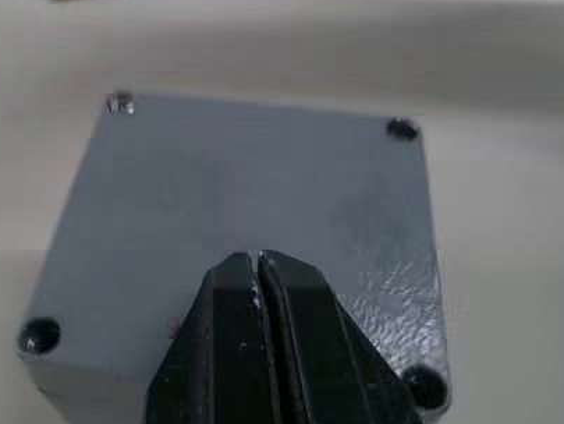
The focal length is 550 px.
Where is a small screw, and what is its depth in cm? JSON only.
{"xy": [404, 130], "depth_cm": 13.1}
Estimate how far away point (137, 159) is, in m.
0.12
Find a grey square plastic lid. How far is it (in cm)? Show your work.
Pixel: (188, 182)
Opposite edges: (52, 247), (432, 234)
Span in the image = √((432 − 52)² + (247 − 234)²) = 380 px
Actual span ≈ 7.6 cm
Distance = focal length × actual span / span in the image = 550 × 7.6 / 380 = 11.0 cm
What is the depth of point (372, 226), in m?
0.11
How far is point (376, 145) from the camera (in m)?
0.13
